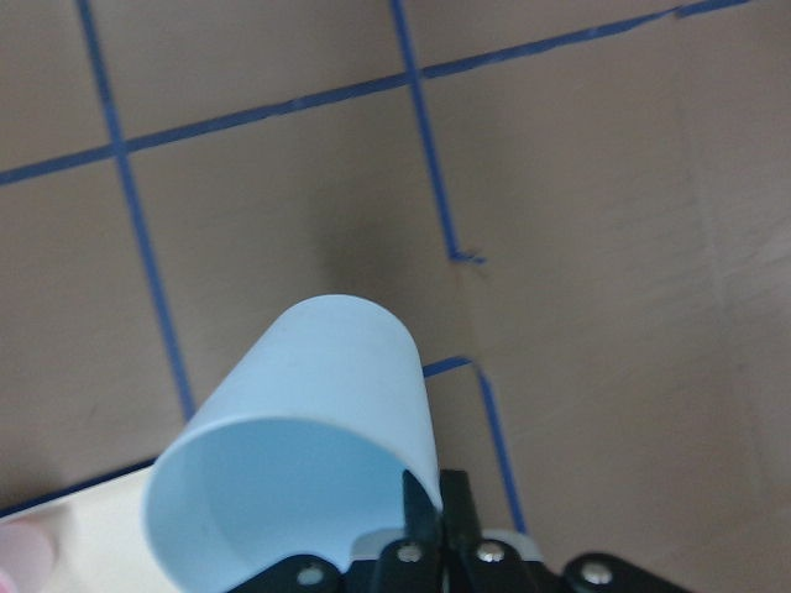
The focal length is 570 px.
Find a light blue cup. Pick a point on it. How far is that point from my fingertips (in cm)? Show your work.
Where the fingertips would meet: pixel (442, 503), depth ≈ 16.0 cm
Light blue cup: pixel (287, 466), depth ≈ 19.5 cm
Forward = object depth − fingertip depth = 19.5 − 16.0 = 3.5 cm
Right of the fingertips ≈ -5.0 cm
Down from the fingertips ≈ 0.0 cm
Total distance = √(forward² + right² + down²) = √(3.5² + (-5.0)² + 0.0²) = 6.1 cm
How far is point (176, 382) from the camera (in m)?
0.464
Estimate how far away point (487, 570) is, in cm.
10.8
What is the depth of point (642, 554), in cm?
54.0
